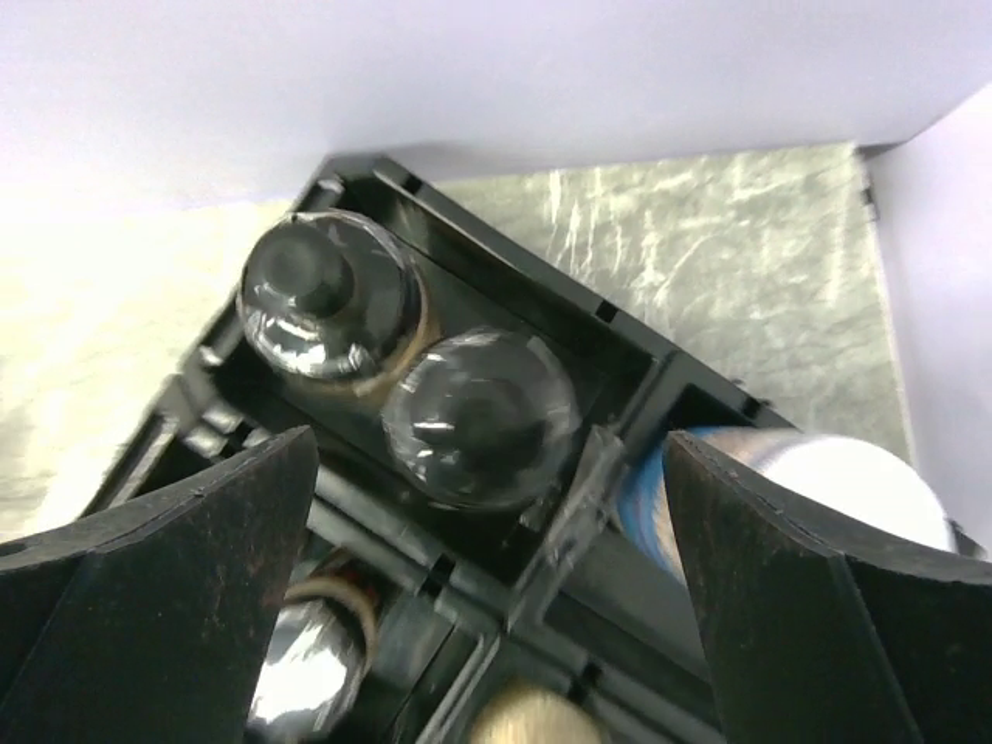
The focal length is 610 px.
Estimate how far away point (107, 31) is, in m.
0.194
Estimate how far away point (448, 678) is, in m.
0.227
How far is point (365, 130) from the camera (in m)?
0.264
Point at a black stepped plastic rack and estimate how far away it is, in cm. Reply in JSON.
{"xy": [476, 619], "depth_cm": 21.8}
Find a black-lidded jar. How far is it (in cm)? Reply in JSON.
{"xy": [332, 295], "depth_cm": 17.4}
